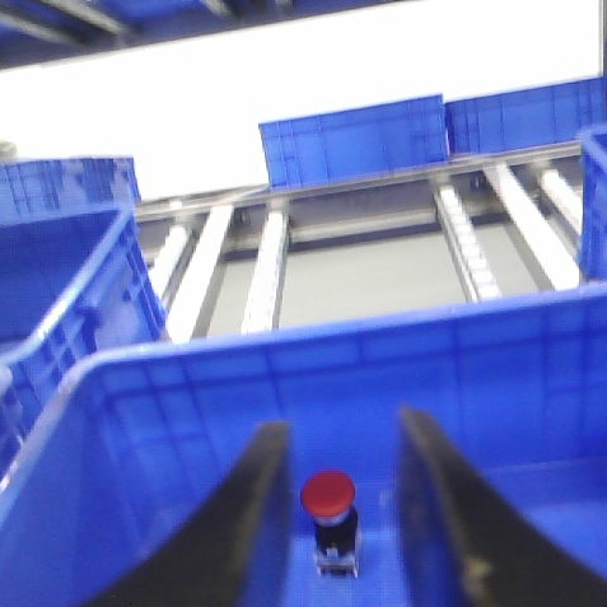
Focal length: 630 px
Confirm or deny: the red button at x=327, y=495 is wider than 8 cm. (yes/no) No
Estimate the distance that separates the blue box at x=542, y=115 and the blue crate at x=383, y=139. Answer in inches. About 23.7 in
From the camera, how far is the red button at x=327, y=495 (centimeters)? About 43.9 cm
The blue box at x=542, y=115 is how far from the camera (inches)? About 70.9 in
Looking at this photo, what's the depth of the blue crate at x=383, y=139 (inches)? About 57.9 in
